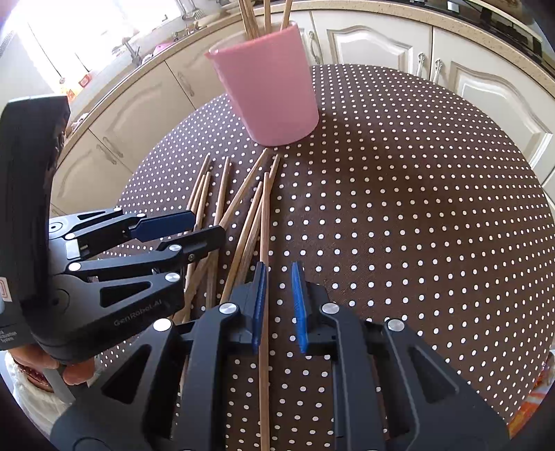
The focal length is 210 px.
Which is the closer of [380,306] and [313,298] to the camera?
[313,298]

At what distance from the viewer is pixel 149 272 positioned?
8.8 cm

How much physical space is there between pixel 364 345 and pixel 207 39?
103.6cm

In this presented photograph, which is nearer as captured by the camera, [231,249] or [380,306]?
[380,306]

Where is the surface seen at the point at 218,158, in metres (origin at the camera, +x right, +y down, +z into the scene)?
(-0.067, -0.062, 0.225)

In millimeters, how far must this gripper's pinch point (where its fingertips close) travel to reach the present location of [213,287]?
57

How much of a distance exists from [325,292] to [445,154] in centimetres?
17.3

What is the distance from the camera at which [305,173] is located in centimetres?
18.0

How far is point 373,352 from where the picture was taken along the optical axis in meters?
0.062

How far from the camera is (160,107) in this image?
2.415ft

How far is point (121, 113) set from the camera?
632 mm

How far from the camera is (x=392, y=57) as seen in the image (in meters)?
0.398

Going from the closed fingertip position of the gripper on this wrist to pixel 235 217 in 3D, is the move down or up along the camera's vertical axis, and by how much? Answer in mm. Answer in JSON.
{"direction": "up", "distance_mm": 34}

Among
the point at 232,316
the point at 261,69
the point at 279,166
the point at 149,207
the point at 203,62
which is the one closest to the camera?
the point at 232,316

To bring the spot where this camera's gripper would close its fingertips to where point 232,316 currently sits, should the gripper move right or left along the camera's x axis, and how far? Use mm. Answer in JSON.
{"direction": "left", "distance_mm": 19}

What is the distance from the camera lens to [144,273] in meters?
0.087

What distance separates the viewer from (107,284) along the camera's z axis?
6.4 cm

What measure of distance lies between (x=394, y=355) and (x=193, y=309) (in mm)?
142

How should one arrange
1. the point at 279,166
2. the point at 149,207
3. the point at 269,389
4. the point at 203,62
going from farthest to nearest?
the point at 203,62 > the point at 149,207 > the point at 279,166 > the point at 269,389

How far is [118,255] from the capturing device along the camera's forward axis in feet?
0.667

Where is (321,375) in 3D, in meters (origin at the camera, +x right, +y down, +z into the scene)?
(0.027, 0.100, 0.104)

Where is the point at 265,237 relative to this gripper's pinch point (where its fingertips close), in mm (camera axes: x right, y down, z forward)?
(-10, -20, 27)

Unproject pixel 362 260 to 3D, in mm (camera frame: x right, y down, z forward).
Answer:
(56, 31, 133)

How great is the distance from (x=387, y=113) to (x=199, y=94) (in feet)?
2.927

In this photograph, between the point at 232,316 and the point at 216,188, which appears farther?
the point at 216,188

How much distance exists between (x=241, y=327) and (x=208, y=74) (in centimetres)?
100.8

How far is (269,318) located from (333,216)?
0.086m
